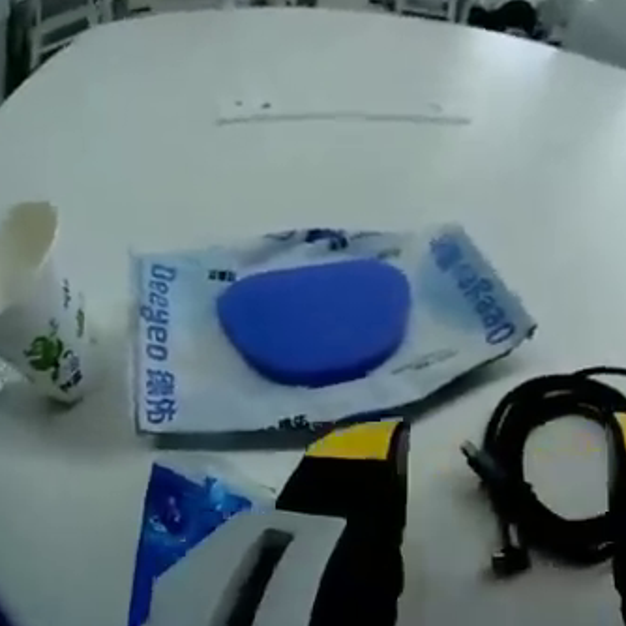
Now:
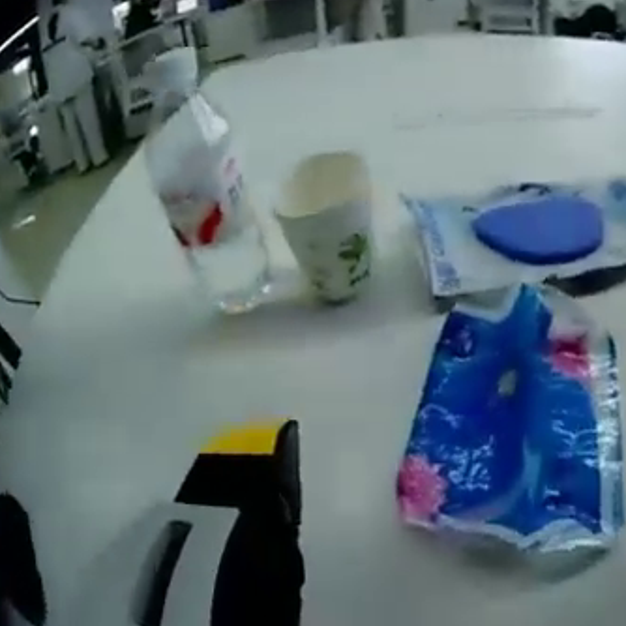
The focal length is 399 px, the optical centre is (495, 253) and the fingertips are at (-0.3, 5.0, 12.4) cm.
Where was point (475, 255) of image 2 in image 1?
[209, 362]
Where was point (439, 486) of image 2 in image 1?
out of view
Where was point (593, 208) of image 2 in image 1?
[399, 285]
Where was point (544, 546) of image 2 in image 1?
out of view
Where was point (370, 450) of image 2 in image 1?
out of view
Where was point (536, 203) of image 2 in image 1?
[323, 267]
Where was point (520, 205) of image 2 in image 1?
[297, 270]
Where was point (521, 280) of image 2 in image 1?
[258, 419]
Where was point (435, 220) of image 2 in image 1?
[168, 294]
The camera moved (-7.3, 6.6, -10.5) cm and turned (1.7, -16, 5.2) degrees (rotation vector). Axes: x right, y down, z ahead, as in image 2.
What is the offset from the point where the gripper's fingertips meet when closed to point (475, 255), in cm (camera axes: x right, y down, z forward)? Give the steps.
In image 1: (209, 362)
Lens distortion: too large to triangulate
Depth by eye ≈ 28.8 cm
Right of the camera = (x − centre x) × depth / focal length = (475 − 495) × 28.8 / 399 = -1.4 cm
Down from the camera = (y − centre y) × depth / focal length = (255 − 253) × 28.8 / 399 = 0.1 cm
From the fingertips = (right, down, depth) − fingertips = (-1.4, 0.1, 28.8) − (-0.3, 5.0, 12.4) = (-1.1, -4.9, 16.4) cm
Between the fingers? no
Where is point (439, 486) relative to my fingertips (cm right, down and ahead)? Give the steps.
In image 1: out of view, so can't triangulate
Depth by eye ≈ 16.3 cm
Right of the camera ≈ -2.6 cm
Down from the camera ≈ 10.9 cm
From the fingertips = (right, down, depth) − fingertips = (-2.6, 10.9, 16.3) − (-0.3, 5.0, 12.4) = (-2.3, 5.9, 3.9) cm
Between the fingers? no
